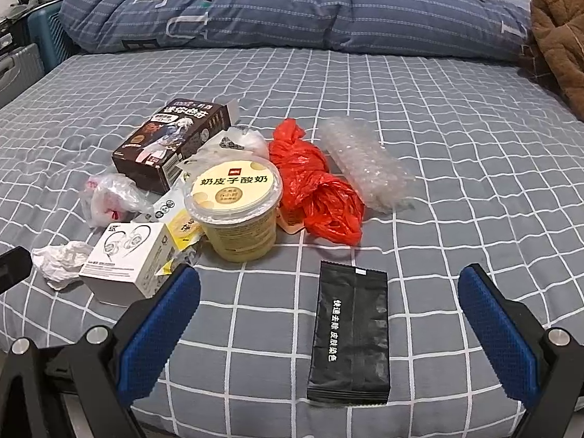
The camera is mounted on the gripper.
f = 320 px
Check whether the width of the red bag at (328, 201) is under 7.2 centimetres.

yes

